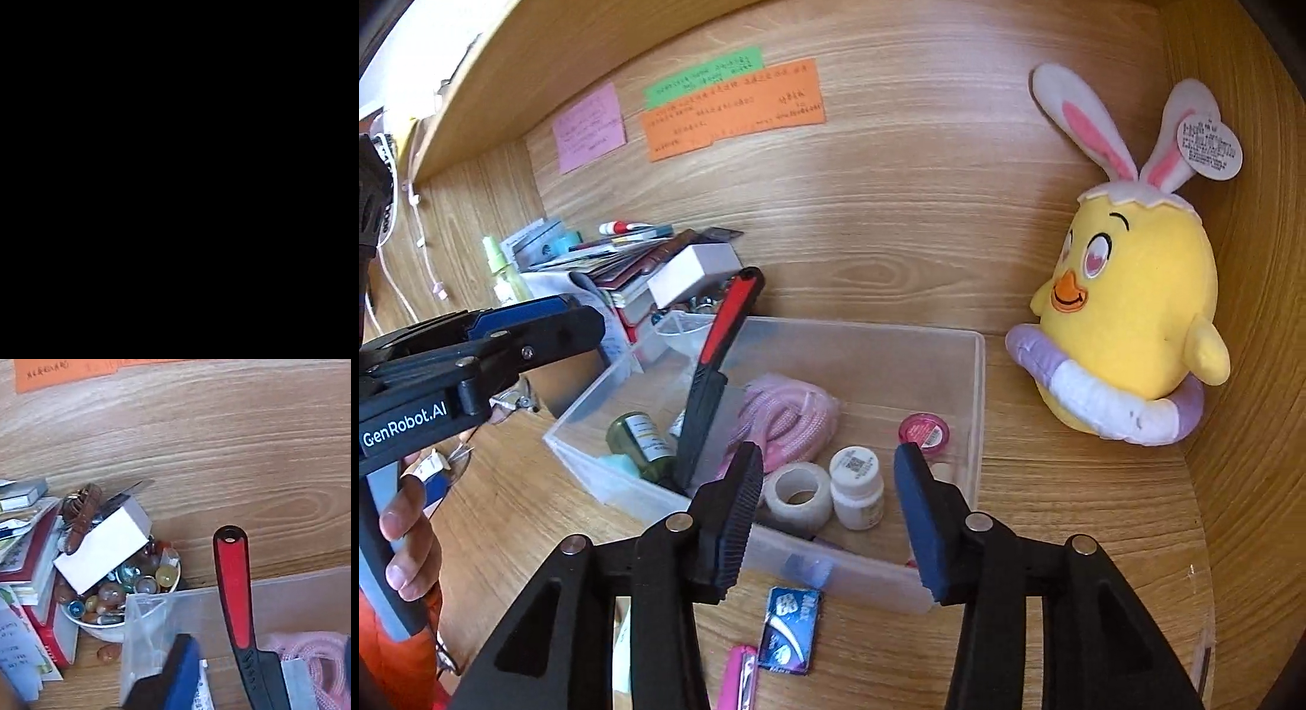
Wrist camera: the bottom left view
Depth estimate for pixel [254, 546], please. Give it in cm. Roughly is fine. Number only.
38

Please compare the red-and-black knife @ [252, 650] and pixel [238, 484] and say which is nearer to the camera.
red-and-black knife @ [252, 650]

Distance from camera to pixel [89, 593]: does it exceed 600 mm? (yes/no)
No.

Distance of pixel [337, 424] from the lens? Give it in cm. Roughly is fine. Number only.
32

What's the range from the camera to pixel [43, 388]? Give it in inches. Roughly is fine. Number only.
12

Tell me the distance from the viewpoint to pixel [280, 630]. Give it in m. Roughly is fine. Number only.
0.29

